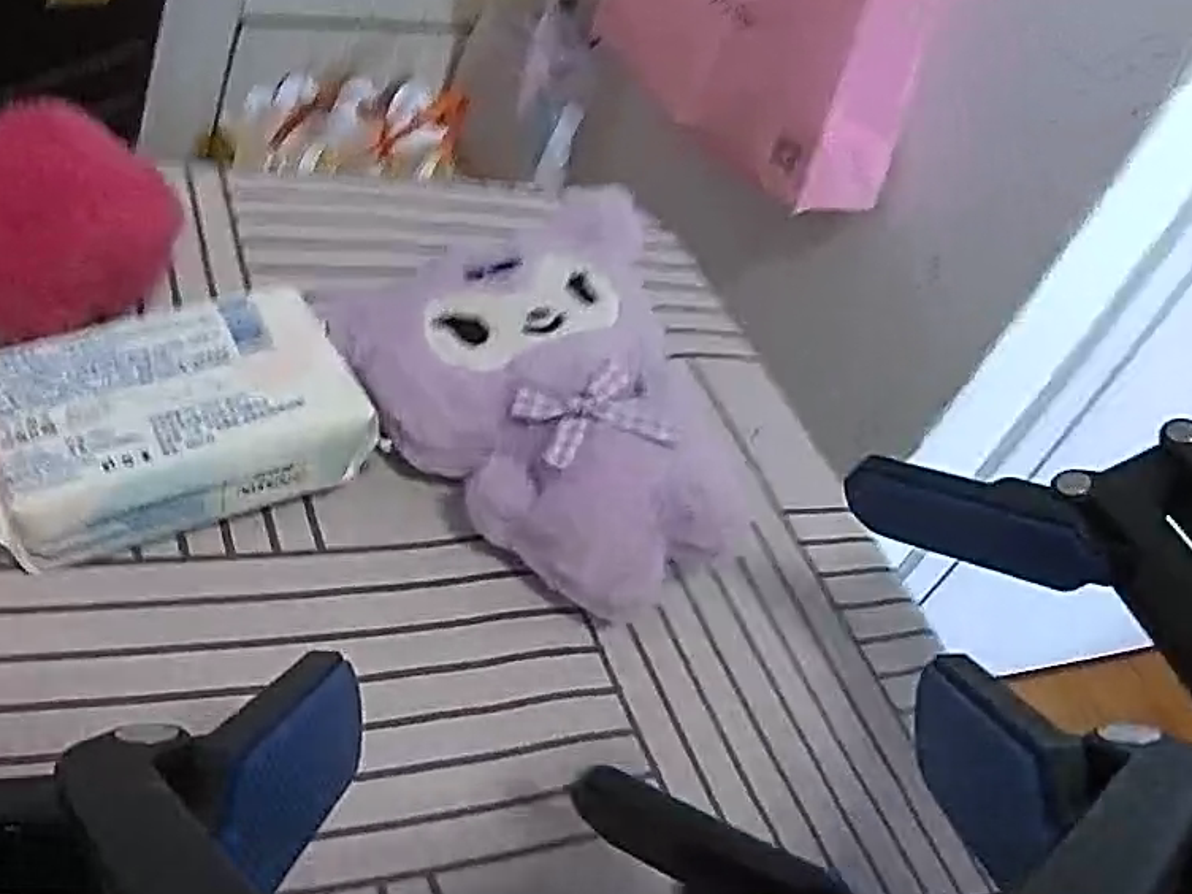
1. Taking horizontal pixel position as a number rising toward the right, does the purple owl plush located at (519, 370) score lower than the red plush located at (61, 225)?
no
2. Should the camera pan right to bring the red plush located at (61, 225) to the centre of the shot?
no
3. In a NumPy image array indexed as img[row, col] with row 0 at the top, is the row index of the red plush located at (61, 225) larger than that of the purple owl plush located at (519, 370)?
no
